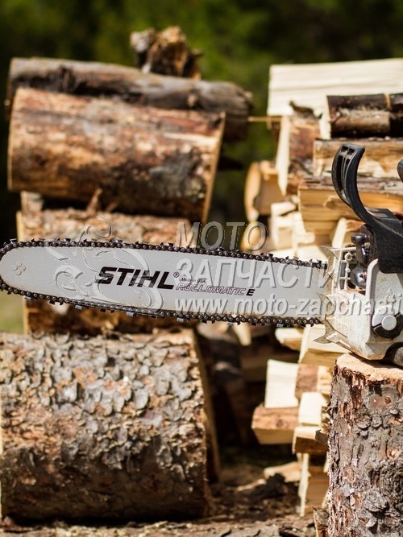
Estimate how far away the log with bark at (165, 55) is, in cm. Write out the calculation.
Opposite edges: (132, 51), (201, 51)
Actual size ≈ 35.6 cm
Apparent size = 201 - 132 = 69 px
Focal length ≈ 810 px
Distance from the camera = focal length * actual size / apparent size = 810 * 35.6 / 69 = 417.9 cm
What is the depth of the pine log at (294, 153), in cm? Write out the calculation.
Opposite edges: (302, 112), (291, 195)
Actual size ≈ 33.9 cm
Apparent size = sqrt((302 - 291)^2 + (195 - 112)^2) = 84 px
Distance from the camera = focal length * actual size / apparent size = 810 * 33.9 / 84 = 326.9 cm
